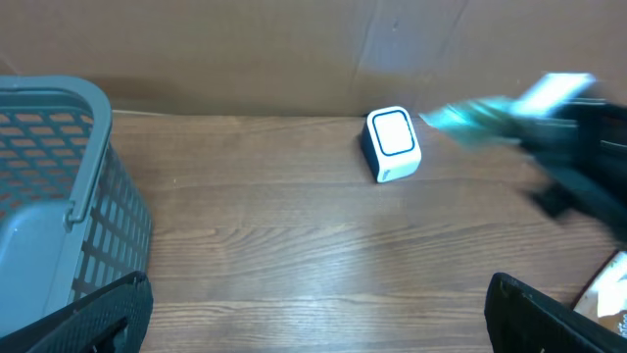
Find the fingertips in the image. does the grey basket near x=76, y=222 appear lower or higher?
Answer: higher
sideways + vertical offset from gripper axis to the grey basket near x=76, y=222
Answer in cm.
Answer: 22.4 centimetres left, 9.6 centimetres down
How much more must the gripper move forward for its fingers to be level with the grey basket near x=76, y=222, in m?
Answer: 0.176 metres
